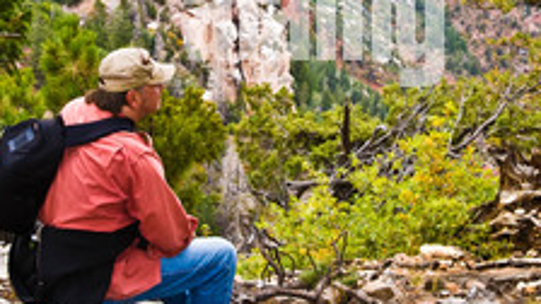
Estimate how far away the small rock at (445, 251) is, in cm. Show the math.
Edges: (419, 251), (465, 254)
Real size ≈ 35.3 cm
Size in the image = sqrt((465 - 419)^2 + (254 - 251)^2) = 46 px
Focal length ≈ 900 px
Distance = focal length * real size / size in the image = 900 * 35.3 / 46 = 690.7 cm
